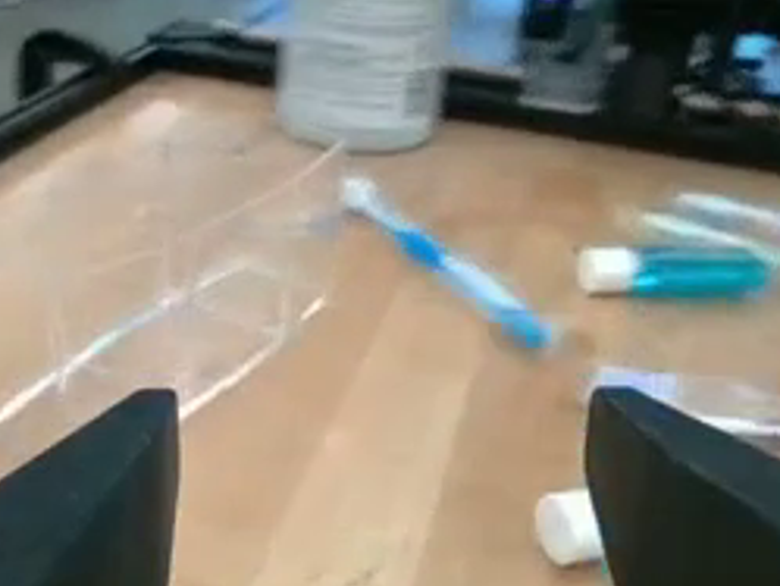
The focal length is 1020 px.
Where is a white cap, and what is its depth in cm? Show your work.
Position in the image: (565, 515)
Opposite edges: (557, 493), (575, 566)
Apparent size = √((575 - 557)² + (566 - 493)²) = 75 px
Real size ≈ 2.3 cm
Depth = focal length × real size / apparent size = 1020 × 2.3 / 75 = 31.3 cm
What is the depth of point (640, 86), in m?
0.702
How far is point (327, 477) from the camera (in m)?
0.359
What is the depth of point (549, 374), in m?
0.429
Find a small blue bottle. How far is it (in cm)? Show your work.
Position in the image: (646, 271)
Opposite edges: (577, 274), (765, 274)
Apparent size = 765 - 577 = 188 px
Real size ≈ 9.4 cm
Depth = focal length × real size / apparent size = 1020 × 9.4 / 188 = 51.0 cm
